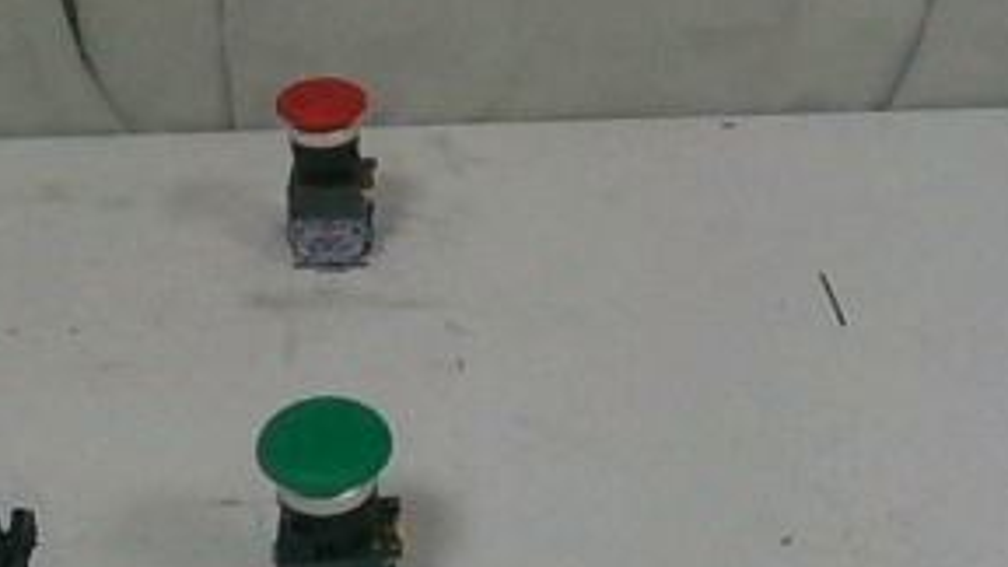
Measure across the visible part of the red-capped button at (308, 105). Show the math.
Physical span ≈ 3.6 cm
Edges: (278, 105), (365, 105)
Span in pixels = 365 - 278 = 87 px
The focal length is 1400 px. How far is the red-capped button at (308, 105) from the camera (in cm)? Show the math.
Distance from the camera = focal length * physical span / span in pixels = 1400 * 3.6 / 87 = 57.9 cm
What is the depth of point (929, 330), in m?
0.554
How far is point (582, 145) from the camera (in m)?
0.691
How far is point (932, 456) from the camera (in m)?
0.492
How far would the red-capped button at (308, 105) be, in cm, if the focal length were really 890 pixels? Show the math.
Distance from the camera = focal length * physical span / span in pixels = 890 * 3.6 / 87 = 36.8 cm
